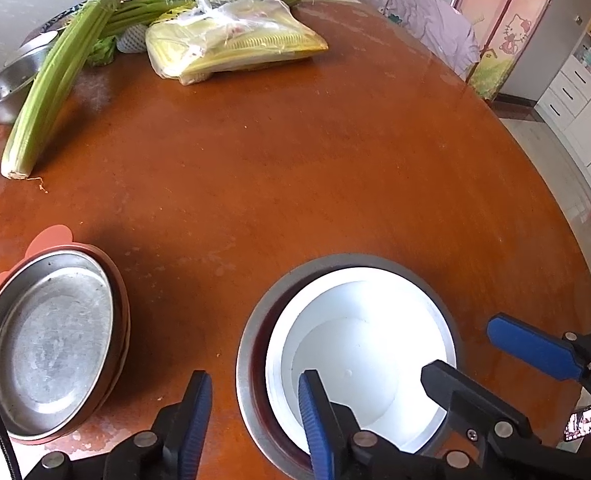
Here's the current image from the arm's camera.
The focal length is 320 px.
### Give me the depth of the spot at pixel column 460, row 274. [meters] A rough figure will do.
0.26 meters

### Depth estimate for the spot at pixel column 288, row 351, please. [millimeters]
157 millimeters

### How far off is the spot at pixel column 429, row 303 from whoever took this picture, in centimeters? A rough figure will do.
17 centimeters

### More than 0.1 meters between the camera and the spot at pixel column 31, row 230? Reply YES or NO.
YES

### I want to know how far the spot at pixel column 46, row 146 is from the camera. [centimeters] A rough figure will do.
28 centimeters

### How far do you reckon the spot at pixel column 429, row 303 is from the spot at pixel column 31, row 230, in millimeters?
341 millimeters

